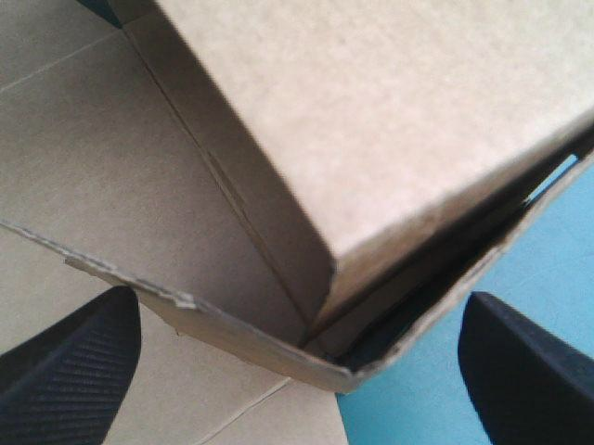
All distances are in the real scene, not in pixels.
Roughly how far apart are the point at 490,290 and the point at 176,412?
18.1 centimetres

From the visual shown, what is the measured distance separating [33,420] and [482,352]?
93 mm

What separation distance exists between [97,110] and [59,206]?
0.230 feet

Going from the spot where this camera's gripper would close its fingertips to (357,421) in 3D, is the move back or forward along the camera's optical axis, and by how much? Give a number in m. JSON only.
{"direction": "forward", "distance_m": 0.113}

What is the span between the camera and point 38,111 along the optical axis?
1.037 ft

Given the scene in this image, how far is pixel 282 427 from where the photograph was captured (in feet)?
0.78

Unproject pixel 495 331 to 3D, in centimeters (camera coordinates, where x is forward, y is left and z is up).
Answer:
(10.3, -4.4, -2.9)

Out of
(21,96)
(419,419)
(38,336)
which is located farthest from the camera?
(21,96)

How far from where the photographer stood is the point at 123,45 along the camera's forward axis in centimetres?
33.0

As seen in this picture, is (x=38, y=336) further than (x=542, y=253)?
No

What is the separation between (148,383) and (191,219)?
0.09 m

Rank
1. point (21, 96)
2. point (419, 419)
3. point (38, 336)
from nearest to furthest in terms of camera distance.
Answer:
point (38, 336) → point (419, 419) → point (21, 96)

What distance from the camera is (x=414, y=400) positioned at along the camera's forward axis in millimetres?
238

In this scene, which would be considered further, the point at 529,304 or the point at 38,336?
the point at 529,304

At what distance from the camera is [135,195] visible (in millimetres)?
289

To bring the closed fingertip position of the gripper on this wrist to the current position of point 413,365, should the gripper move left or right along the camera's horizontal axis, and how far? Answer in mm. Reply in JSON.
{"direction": "right", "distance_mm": 61}

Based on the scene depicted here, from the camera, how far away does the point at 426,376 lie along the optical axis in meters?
0.24

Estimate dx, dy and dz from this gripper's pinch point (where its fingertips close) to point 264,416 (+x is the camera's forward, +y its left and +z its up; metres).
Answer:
(0.117, 0.018, -0.080)

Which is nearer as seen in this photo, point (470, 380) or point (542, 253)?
point (470, 380)

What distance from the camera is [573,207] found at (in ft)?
0.89

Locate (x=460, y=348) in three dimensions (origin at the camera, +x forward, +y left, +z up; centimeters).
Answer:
(12.2, -4.3, -3.9)

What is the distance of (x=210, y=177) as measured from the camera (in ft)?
0.95

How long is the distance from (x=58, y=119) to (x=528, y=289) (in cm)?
31.3

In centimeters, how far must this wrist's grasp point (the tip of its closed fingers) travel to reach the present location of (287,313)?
13.7

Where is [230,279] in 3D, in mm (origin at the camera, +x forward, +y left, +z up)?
(266, 38, -46)

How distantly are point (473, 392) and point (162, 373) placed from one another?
0.607 ft

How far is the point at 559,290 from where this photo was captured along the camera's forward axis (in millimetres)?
254
